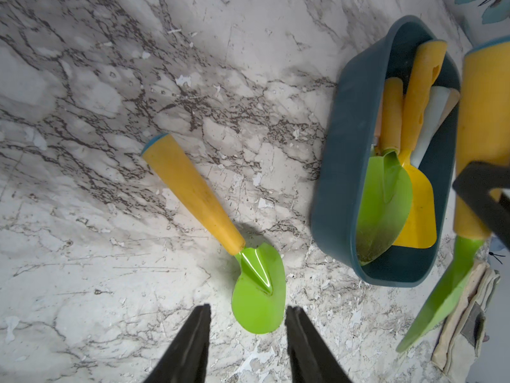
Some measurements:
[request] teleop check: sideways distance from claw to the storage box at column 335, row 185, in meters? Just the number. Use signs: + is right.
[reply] +0.087
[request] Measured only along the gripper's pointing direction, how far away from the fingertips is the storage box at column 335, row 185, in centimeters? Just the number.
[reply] 12.9
